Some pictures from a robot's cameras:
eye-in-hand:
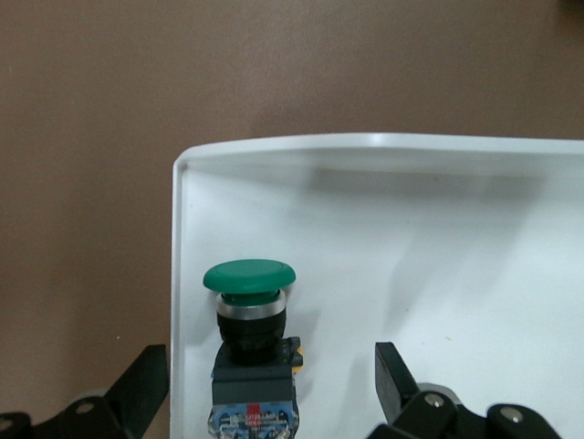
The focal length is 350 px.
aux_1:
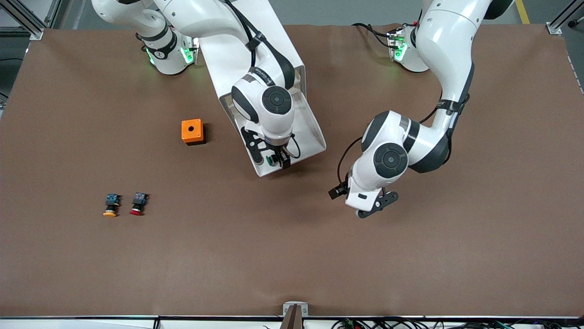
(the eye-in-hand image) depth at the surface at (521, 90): 252 millimetres
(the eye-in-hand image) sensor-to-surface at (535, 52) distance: 251 millimetres
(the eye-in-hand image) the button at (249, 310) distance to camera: 143 millimetres
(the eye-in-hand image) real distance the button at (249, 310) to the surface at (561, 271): 168 millimetres
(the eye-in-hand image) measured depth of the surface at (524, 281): 186 millimetres
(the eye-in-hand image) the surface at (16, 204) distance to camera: 238 millimetres
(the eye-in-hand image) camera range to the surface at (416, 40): 246 millimetres
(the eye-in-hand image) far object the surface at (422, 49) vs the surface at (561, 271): The surface at (422, 49)
